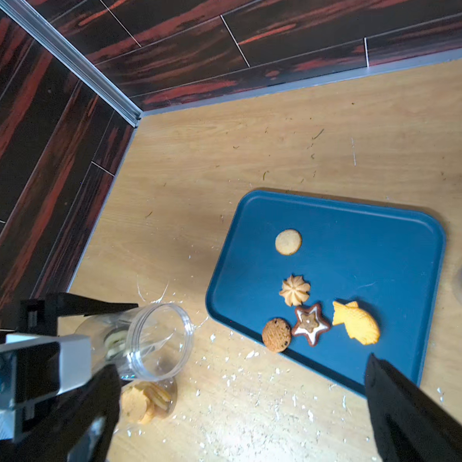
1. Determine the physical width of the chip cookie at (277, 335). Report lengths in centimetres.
4.1 cm
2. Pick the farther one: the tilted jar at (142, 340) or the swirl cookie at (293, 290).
the swirl cookie
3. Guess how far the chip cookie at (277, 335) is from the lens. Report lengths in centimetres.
35.7 cm
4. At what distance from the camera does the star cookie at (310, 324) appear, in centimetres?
34.0 cm
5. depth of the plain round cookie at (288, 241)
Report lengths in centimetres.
40.6 cm
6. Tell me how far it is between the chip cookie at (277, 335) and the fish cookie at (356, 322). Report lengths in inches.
4.1 in
